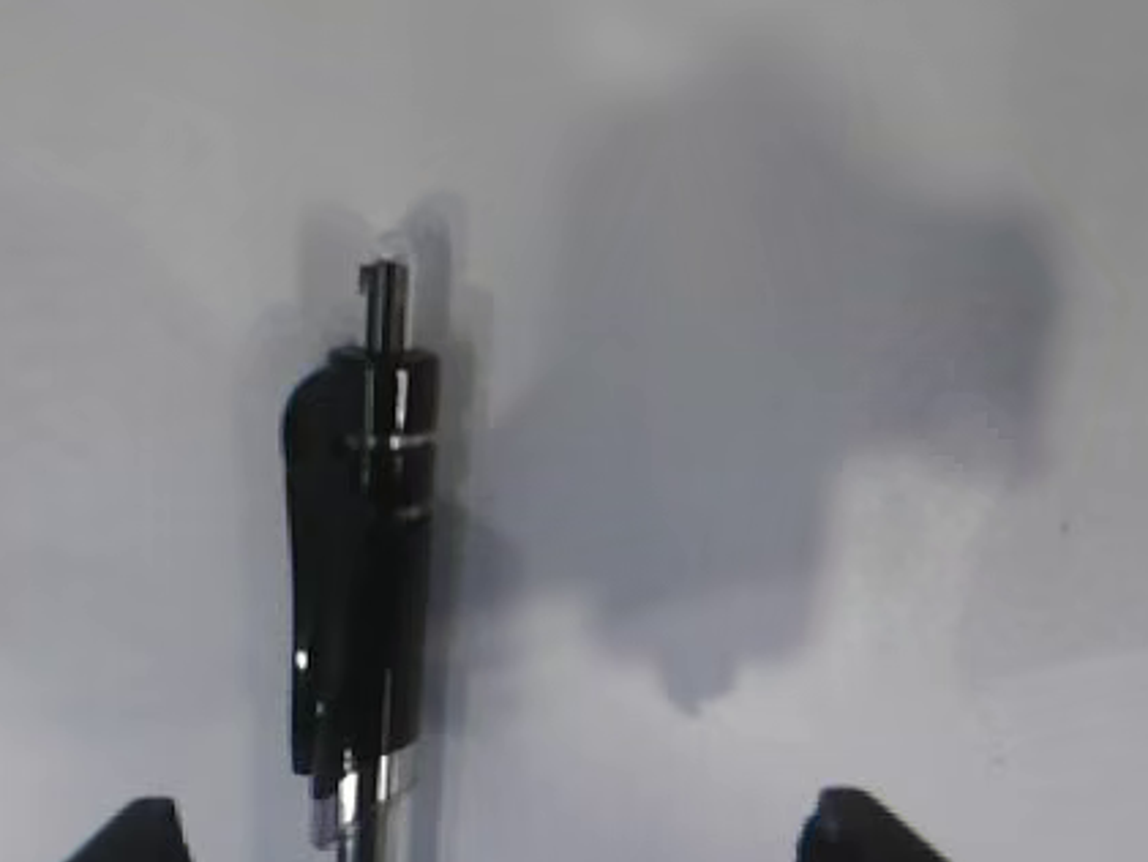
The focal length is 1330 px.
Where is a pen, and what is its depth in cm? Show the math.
Position in the image: (358, 426)
Edge pixels: (294, 755), (414, 761)
Span in the image = √((414 − 294)² + (761 − 755)²) = 120 px
Real span ≈ 1.3 cm
Distance = focal length × real span ÷ span in the image = 1330 × 1.3 ÷ 120 = 14.4 cm
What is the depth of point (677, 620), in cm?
15.0
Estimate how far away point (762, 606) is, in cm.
14.9
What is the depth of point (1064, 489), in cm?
14.4
